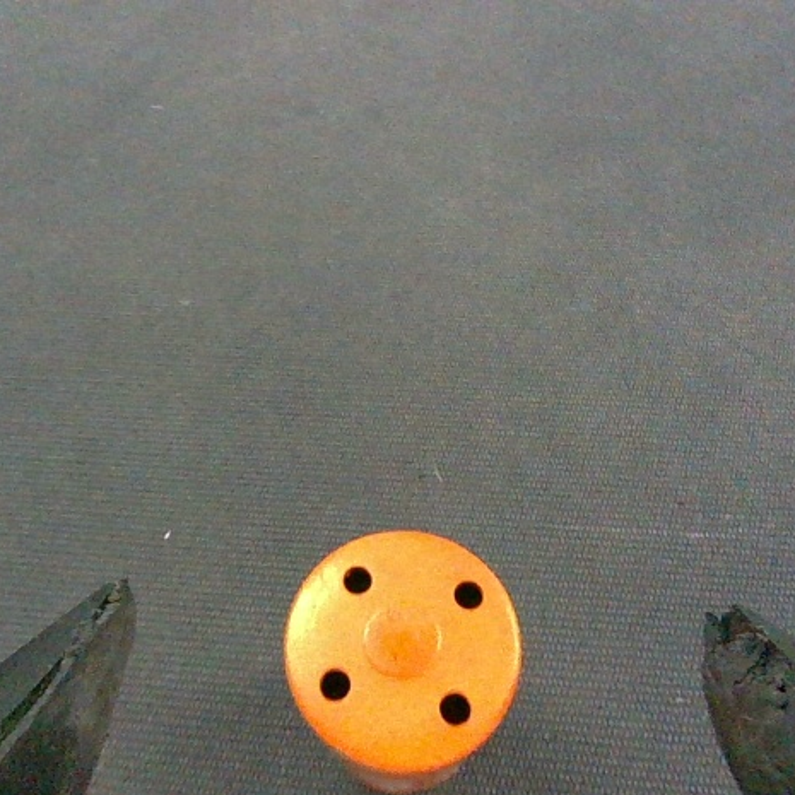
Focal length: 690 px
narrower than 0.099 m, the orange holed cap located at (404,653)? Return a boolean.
true
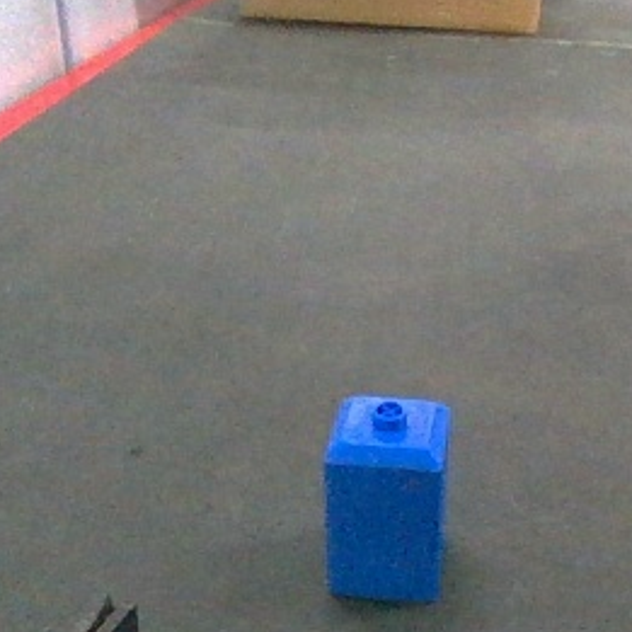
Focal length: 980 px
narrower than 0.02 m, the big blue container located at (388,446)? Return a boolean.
false
